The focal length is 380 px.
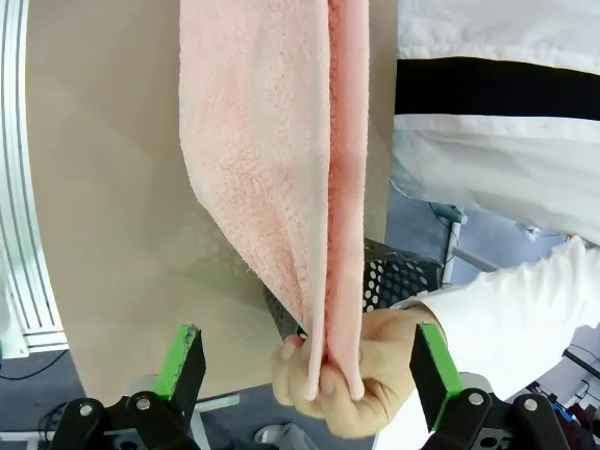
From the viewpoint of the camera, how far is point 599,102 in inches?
12.81

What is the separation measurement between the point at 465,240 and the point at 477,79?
182.0 centimetres

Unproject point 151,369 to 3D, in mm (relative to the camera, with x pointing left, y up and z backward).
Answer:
(262, -254, -596)

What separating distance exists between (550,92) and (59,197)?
67.5cm

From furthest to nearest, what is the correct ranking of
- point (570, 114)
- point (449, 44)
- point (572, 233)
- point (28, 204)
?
point (28, 204) > point (449, 44) > point (572, 233) > point (570, 114)

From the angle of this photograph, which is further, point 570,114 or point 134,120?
point 134,120

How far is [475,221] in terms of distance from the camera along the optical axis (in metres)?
2.10

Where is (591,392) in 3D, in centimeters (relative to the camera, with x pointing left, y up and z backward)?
(-406.6, -227.5, -370.5)

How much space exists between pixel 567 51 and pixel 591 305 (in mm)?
328

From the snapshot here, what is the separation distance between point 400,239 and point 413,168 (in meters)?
1.31

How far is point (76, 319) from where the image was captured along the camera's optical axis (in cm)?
51.9

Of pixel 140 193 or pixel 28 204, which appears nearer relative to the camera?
pixel 140 193

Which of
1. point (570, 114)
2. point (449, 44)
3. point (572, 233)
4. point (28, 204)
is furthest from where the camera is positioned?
point (28, 204)

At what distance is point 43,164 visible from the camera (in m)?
0.44

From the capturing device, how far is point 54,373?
1.40 metres

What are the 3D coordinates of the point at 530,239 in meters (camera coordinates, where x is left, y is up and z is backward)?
(-1.714, -0.093, -2.432)

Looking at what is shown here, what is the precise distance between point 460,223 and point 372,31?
1572 mm

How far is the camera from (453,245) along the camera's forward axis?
2032mm

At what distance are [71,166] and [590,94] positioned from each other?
682mm

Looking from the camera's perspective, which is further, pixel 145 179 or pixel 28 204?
pixel 28 204

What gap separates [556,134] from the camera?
1.254ft

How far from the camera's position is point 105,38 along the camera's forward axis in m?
0.42

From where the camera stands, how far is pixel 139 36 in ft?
1.45
